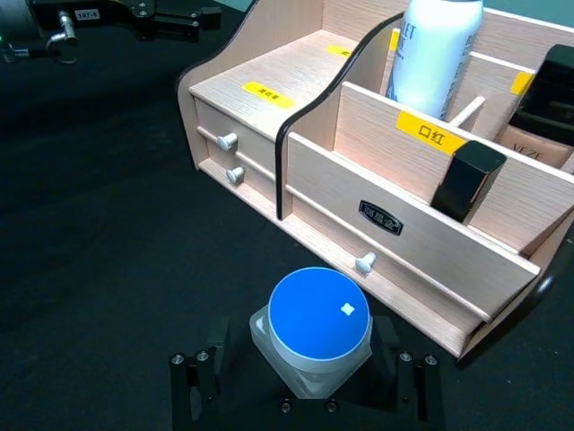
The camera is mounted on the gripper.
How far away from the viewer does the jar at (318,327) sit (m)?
0.181 m

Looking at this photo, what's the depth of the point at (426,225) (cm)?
19.1 cm

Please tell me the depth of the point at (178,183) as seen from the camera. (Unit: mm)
331 mm

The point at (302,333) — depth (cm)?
17.8 cm

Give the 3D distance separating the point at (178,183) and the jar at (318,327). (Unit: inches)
8.2 in

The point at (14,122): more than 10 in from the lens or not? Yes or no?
yes

